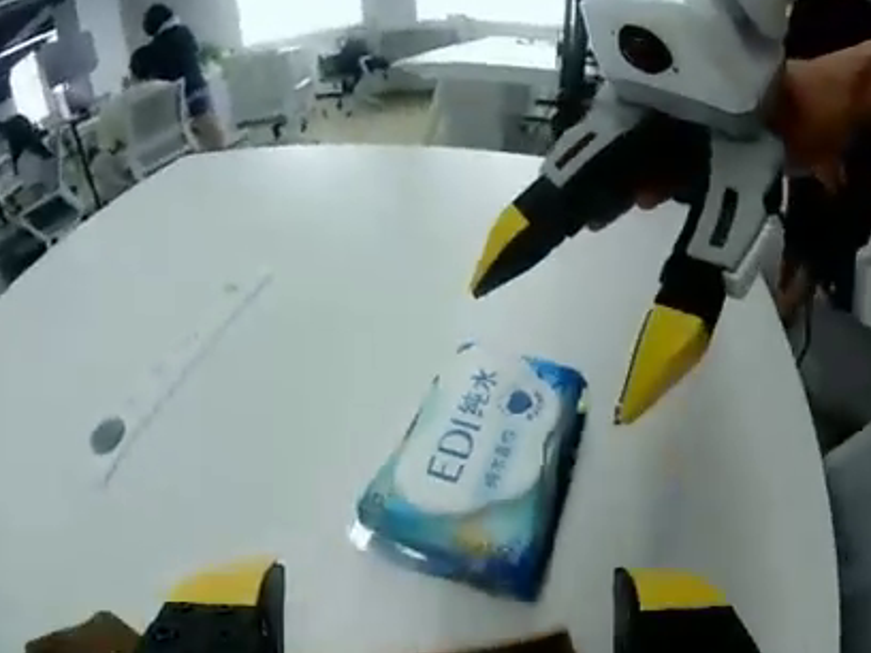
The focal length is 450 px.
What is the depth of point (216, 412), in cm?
33.5
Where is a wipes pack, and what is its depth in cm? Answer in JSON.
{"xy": [468, 498], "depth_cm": 21.3}
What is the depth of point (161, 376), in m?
0.364
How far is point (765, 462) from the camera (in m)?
0.284
